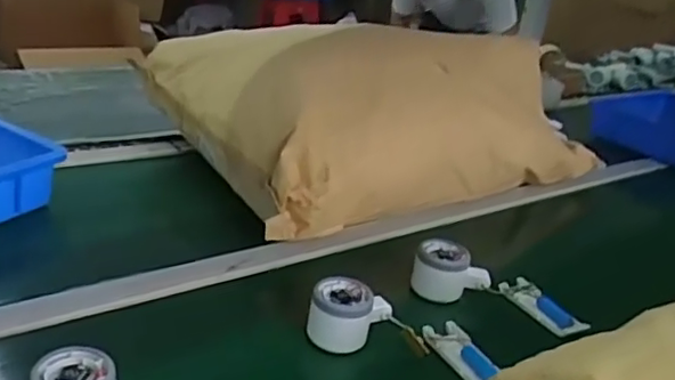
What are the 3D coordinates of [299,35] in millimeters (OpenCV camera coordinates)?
(-53, -213, 949)

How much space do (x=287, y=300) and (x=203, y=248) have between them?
0.426 ft

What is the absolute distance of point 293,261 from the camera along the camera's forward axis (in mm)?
785

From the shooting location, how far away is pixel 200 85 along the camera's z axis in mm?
961

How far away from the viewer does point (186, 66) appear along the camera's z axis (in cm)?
98.8

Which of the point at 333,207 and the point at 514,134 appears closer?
the point at 333,207

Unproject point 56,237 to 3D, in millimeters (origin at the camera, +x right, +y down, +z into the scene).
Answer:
(-337, 57, 812)

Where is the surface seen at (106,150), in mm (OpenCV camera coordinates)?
(-342, -59, 1006)

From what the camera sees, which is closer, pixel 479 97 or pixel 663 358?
pixel 663 358

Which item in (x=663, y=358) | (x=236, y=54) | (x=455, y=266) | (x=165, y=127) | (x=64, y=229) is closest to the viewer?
(x=663, y=358)

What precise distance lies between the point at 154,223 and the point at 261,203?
159mm

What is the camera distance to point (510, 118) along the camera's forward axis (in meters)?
0.990

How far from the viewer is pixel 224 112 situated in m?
0.920

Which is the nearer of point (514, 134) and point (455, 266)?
point (455, 266)

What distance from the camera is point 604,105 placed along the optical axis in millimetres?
1433

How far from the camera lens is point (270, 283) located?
790 mm

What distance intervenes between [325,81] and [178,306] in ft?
1.013

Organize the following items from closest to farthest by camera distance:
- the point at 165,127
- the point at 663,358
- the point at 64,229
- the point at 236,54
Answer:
the point at 663,358 → the point at 64,229 → the point at 236,54 → the point at 165,127

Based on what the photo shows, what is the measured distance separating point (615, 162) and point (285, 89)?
698 millimetres

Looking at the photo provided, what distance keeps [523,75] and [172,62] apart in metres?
0.535

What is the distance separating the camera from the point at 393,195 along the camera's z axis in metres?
0.866

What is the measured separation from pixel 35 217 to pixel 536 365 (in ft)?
2.045

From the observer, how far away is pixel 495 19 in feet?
8.162
